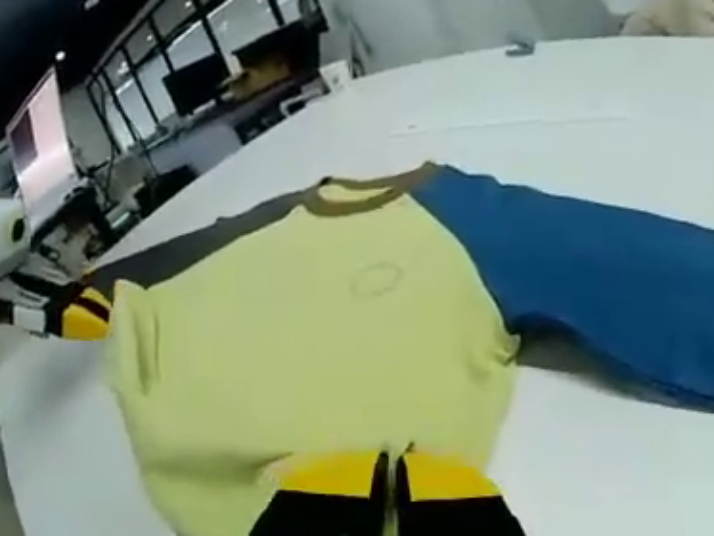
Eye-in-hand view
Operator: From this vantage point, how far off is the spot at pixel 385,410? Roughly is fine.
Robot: 17 cm
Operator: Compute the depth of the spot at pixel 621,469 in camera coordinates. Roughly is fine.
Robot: 11 cm
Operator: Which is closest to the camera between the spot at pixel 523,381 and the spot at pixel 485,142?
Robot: The spot at pixel 523,381
